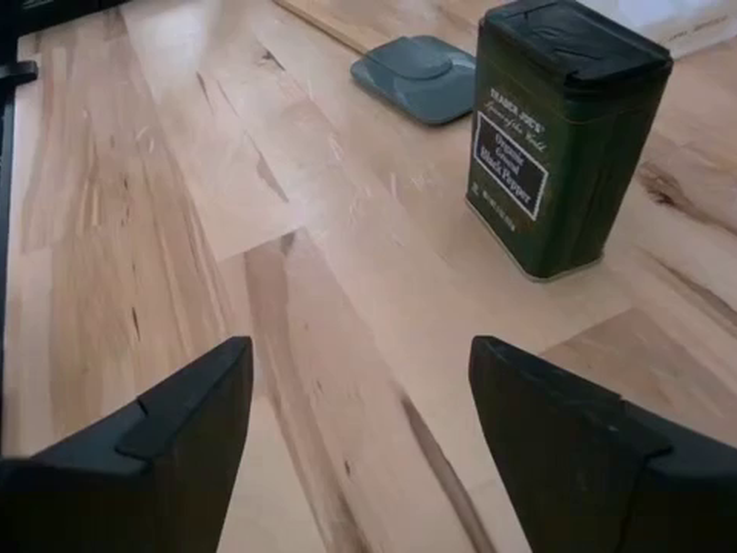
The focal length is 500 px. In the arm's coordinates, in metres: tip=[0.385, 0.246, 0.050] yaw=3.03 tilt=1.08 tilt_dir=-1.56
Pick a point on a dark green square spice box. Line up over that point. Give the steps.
Dark green square spice box: pixel (575, 71)
Going straight down, the gripper lands at: (398, 459)
Offset right in the picture ~ 0.062 m
Offset up in the picture ~ 0.071 m
Picture right, in the arm's axes = (cos(yaw), sin(yaw)) = (cos(3.03), sin(3.03)) = (-0.994, 0.111)
Picture up, in the arm's axes = (-sin(yaw), cos(yaw)) = (-0.111, -0.994)
Move = offset right * picture right + offset up * picture up = 0.062 * (-0.994, 0.111) + 0.071 * (-0.111, -0.994) = (-0.070, -0.064) m
New position = tip + move = (0.385, 0.246) + (-0.070, -0.064) = (0.315, 0.182) m
Distance to move = sqrt((-0.070)**2 + (-0.064)**2) = 0.095 m
Already lined up (within 0.02 m)? 0.095 >= 0.02, so no
